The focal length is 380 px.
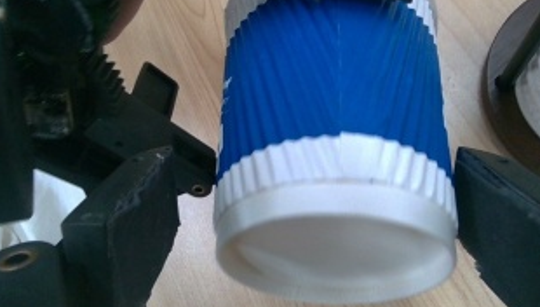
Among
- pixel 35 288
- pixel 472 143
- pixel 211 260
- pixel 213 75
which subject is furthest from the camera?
pixel 213 75

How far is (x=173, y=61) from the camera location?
0.823ft

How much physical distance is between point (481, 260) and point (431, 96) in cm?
4.3

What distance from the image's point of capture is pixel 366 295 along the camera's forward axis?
9.8 cm

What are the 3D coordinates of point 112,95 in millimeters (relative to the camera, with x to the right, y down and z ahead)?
(-45, -17, 109)

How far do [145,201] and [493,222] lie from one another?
8.2 centimetres

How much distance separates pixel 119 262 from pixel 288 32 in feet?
0.212

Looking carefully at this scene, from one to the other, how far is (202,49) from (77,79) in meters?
0.157

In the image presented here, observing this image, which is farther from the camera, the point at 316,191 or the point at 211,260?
the point at 211,260

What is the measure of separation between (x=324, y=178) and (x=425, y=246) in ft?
0.094

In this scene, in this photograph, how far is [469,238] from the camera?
0.099 meters

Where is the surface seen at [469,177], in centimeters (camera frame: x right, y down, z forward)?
(5.2, 0.6, 9.6)

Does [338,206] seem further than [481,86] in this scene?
No

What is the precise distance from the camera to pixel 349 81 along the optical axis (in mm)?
83

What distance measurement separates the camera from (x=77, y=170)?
0.391 ft

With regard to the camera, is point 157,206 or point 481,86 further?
point 481,86

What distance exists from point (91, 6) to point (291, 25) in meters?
0.046

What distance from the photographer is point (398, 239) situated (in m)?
0.078

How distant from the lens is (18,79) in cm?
8.8

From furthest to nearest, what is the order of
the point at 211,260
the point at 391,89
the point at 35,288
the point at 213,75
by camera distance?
the point at 213,75 → the point at 211,260 → the point at 391,89 → the point at 35,288

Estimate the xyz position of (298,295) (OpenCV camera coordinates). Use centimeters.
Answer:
(0.8, 3.8, 10.1)

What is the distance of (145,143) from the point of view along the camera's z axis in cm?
11.5

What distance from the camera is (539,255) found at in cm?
7.5
